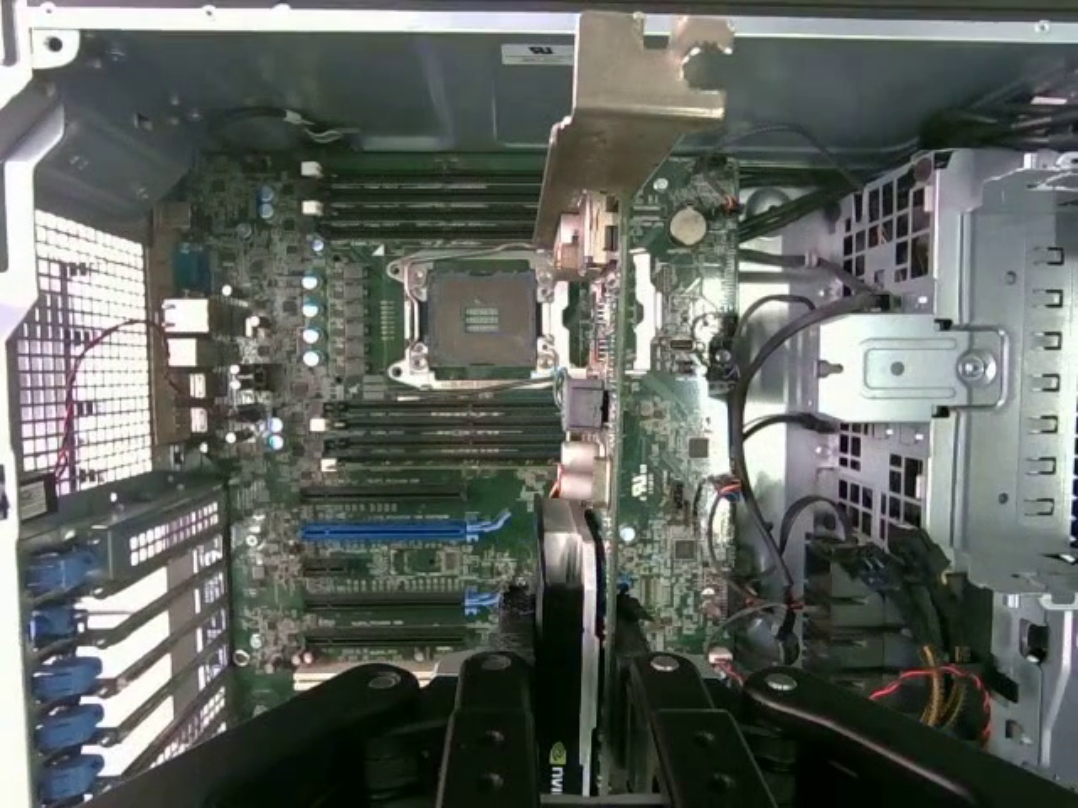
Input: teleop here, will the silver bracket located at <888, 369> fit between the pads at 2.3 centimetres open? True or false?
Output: false
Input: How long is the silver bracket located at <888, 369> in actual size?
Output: 9 centimetres
